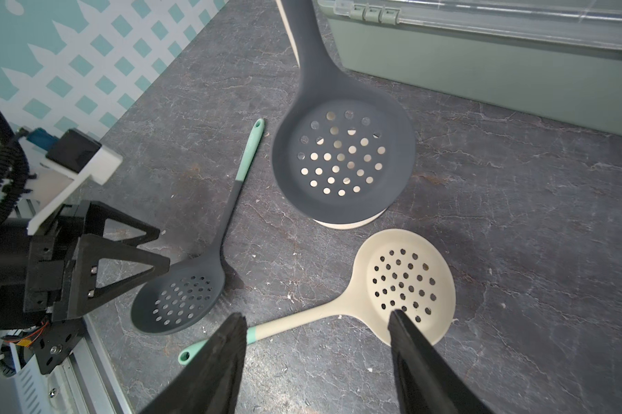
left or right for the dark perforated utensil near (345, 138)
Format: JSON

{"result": "right"}

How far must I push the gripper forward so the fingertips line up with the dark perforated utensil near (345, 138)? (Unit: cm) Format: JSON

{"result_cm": 12.1}

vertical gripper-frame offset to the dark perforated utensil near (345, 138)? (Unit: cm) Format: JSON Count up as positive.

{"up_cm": 4.7}

